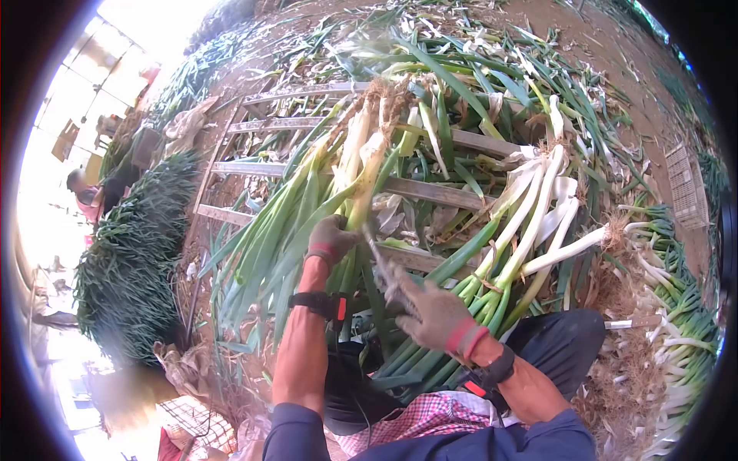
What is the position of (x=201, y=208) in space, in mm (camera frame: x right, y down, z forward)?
(-688, -143, 731)

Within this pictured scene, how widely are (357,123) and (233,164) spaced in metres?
0.507

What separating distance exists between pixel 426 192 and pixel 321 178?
0.843ft

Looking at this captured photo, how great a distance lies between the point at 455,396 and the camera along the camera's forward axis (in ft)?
1.179

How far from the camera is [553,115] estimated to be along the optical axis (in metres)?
0.445

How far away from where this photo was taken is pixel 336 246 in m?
0.404

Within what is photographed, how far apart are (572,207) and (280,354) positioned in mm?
640

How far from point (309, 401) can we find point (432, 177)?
2.238ft

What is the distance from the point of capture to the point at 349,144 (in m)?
0.540

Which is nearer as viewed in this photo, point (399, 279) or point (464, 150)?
point (399, 279)

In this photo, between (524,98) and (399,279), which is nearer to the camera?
(399,279)

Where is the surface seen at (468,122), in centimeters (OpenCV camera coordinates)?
(29.4, -39.5, 64.5)

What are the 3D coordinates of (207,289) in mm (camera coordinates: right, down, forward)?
(-980, 253, 1090)

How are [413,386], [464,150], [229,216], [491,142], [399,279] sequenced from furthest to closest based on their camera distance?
[464,150] → [229,216] → [491,142] → [413,386] → [399,279]

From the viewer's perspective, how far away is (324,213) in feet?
1.593

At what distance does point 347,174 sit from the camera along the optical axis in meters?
0.523

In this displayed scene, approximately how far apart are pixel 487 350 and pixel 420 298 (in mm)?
127

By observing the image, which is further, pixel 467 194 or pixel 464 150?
pixel 464 150

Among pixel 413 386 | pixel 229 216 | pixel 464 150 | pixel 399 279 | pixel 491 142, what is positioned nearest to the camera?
pixel 399 279

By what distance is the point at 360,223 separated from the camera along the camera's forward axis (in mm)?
488

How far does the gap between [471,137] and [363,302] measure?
502 mm

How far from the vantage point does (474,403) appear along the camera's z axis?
1.105 ft

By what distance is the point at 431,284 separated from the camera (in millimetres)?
379
